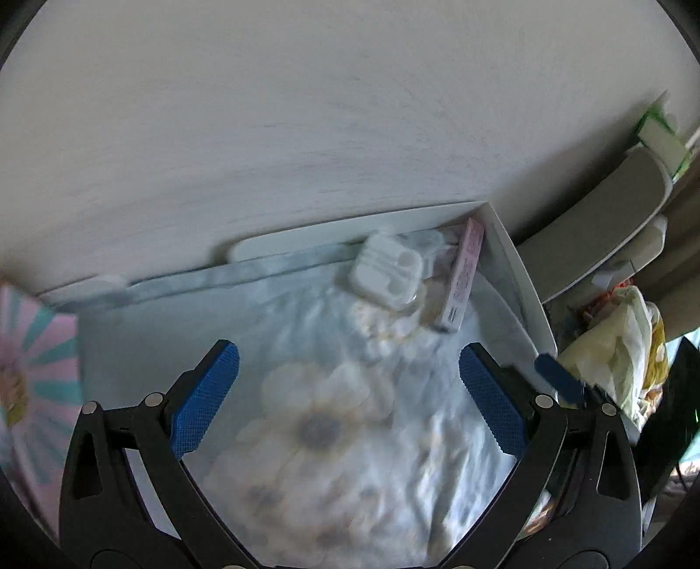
Q1. Any pale floral cloth in view? Return a boolean.
A1. True

Q2. Compute the depth of point (x=146, y=371) in camera coordinates. Answer in millimetres.
A2. Point (x=146, y=371) sits 169 mm from the camera.

Q3. At which pixel can you see the tabletop, and how far away, in millimetres?
A3. (x=437, y=379), 219 mm

Q4. Quick one: depth of point (x=347, y=372)? Answer in millimetres.
A4. Point (x=347, y=372) has a depth from the camera of 210 mm.

